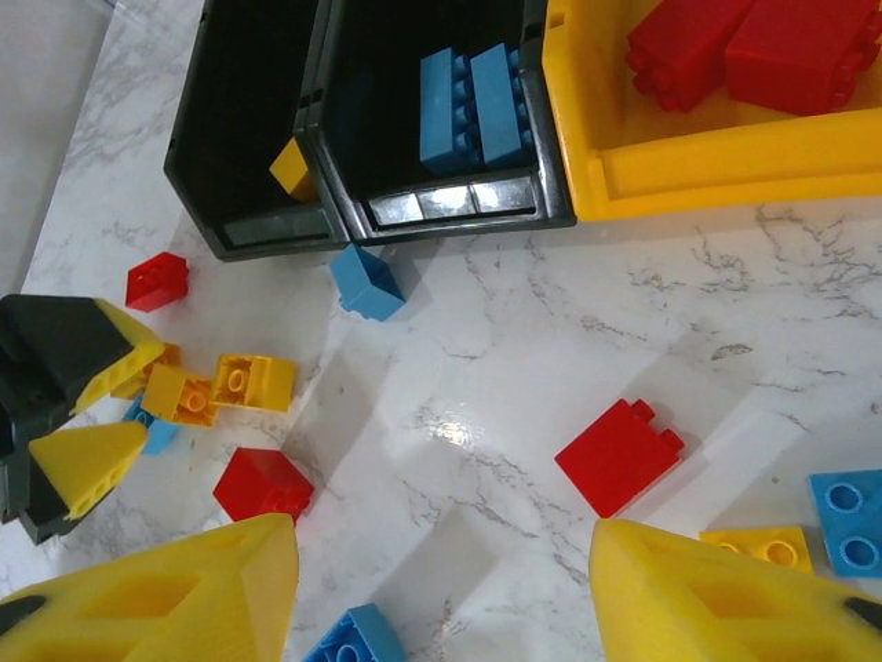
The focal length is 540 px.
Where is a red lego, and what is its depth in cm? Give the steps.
Position in the image: (620, 457)
Endpoints: (579, 490), (654, 426)
Apparent size = √((654 - 579)² + (490 - 426)²) = 99 px
Real size ≈ 3.9 cm
Depth = focal length · real size / apparent size = 540 · 3.9 / 99 = 21.3 cm
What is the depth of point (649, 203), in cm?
21.2
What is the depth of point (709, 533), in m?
0.19
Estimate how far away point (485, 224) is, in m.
0.25
